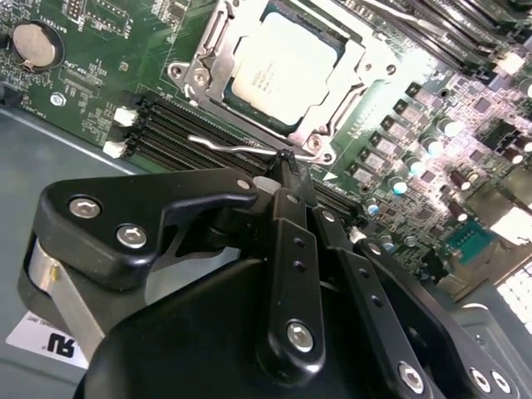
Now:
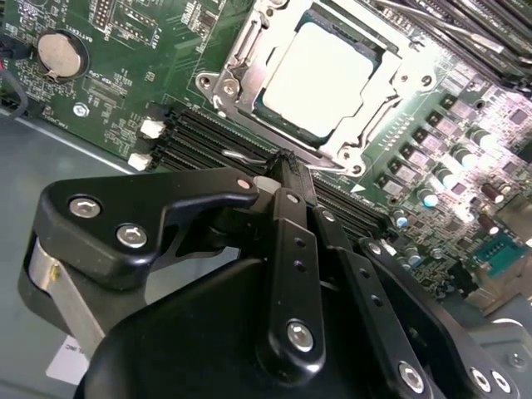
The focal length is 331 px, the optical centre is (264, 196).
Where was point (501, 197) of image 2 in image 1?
[468, 184]
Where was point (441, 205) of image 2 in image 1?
[412, 193]
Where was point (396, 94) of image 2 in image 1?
[362, 82]
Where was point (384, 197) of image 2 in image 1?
[356, 185]
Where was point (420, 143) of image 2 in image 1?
[387, 131]
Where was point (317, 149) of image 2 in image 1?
[287, 137]
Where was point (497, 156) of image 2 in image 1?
[464, 144]
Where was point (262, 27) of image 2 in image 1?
[228, 17]
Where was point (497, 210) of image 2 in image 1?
[466, 198]
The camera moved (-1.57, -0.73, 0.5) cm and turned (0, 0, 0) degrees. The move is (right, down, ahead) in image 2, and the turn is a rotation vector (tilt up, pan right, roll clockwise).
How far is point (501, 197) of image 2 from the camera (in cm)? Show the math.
In image 1: (468, 184)
Lens distortion: small
With the camera's turn undone = (468, 184) rotated by (0, 0, 0) degrees = (468, 184)
Shift in x = 468 - 501 = -33 px
Pixels from centre = 468 - 264 = 204 px
Depth = (focal length * move right - pixels from centre * move ahead) / shift = (331 * (-1.57) - 204 * 0.5) / (-33) = (-519.67 - 102) / (-33) = -621.67 / (-33) = 18.8 cm
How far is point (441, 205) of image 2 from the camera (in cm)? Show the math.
In image 1: (412, 193)
Lens distortion: small
With the camera's turn undone = (412, 193) rotated by (0, 0, 0) degrees = (412, 193)
Shift in x = 412 - 441 = -29 px
Pixels from centre = 412 - 264 = 148 px
Depth = (focal length * move right - pixels from centre * move ahead) / shift = (331 * (-1.57) - 148 * 0.5) / (-29) = (-519.67 - 74) / (-29) = -593.67 / (-29) = 20.5 cm
